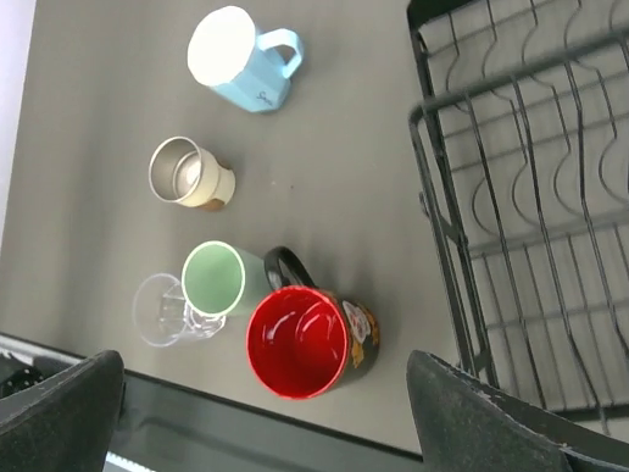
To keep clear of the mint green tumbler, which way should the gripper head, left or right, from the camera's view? right
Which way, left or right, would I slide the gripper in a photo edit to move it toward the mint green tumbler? left
